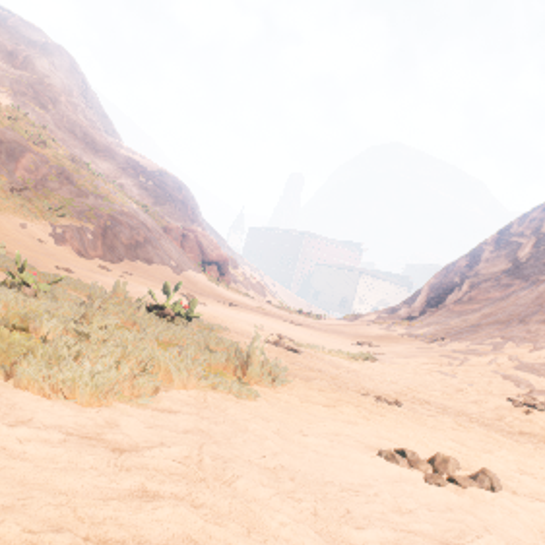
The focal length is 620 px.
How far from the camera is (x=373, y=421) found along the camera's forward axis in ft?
17.7

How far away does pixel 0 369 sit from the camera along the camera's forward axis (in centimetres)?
323

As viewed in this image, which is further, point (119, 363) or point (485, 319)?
point (485, 319)

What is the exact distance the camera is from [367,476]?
3407mm

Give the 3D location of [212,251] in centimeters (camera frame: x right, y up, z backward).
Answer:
(-377, 133, -3670)

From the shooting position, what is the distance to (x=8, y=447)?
220cm

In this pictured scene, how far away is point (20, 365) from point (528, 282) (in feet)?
82.5

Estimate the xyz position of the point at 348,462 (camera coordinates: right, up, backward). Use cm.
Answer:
(39, -105, -359)

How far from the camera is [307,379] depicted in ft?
23.4

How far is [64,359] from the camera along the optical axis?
3.55 m

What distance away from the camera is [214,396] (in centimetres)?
437

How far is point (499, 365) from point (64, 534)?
11135 millimetres

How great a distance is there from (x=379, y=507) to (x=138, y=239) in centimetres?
2614

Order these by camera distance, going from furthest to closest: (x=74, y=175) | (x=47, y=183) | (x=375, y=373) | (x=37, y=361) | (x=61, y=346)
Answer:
1. (x=74, y=175)
2. (x=47, y=183)
3. (x=375, y=373)
4. (x=61, y=346)
5. (x=37, y=361)

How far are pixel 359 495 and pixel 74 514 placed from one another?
1.59 m

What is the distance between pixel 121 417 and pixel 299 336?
12.3 metres

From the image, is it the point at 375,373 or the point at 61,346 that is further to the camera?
the point at 375,373

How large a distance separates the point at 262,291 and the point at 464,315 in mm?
29608

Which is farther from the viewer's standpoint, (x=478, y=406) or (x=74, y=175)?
(x=74, y=175)

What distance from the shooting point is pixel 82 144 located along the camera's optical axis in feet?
169

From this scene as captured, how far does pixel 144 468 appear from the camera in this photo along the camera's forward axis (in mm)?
2385

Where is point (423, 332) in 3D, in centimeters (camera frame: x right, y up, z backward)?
(533, -212, -2359)

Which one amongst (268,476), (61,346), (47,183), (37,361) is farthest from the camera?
(47,183)
